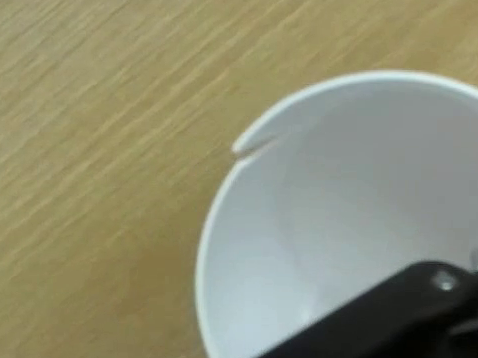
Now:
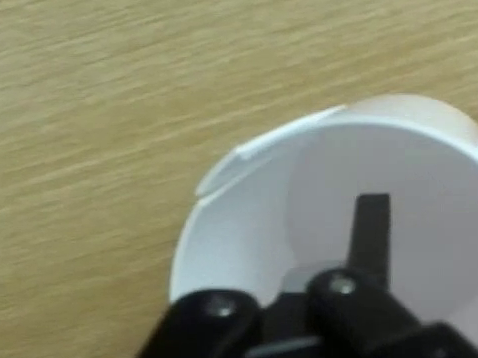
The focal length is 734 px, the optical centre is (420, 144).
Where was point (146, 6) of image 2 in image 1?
out of view
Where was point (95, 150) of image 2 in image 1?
out of view
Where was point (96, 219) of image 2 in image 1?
out of view
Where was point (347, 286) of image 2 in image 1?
on the gripper
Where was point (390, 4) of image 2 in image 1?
out of view
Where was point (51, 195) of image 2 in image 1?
out of view
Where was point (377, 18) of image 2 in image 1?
out of view
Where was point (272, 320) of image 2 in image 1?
on the gripper
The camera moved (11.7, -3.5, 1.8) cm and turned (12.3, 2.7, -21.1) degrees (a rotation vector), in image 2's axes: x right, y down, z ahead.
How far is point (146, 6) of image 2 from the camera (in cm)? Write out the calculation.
Same point in image 1: out of view, so can't triangulate
Depth ≈ 23.8 cm
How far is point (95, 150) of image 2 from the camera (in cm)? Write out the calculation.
Same point in image 1: out of view, so can't triangulate
Depth ≈ 23.8 cm
